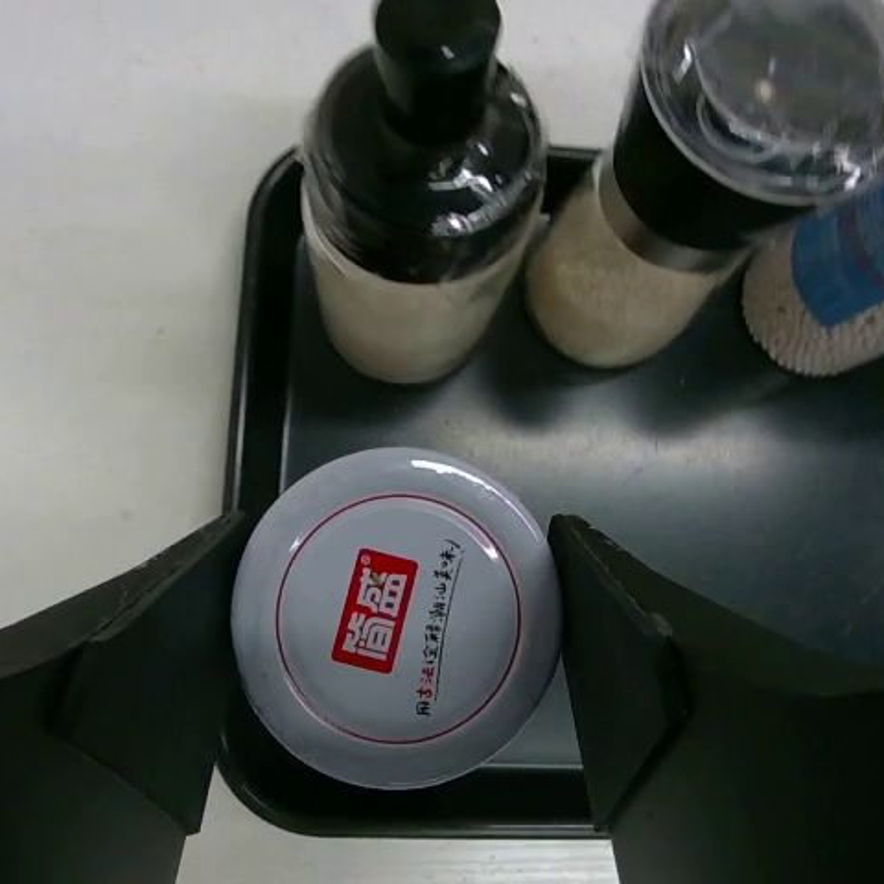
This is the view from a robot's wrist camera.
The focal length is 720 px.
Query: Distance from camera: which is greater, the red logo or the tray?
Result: tray
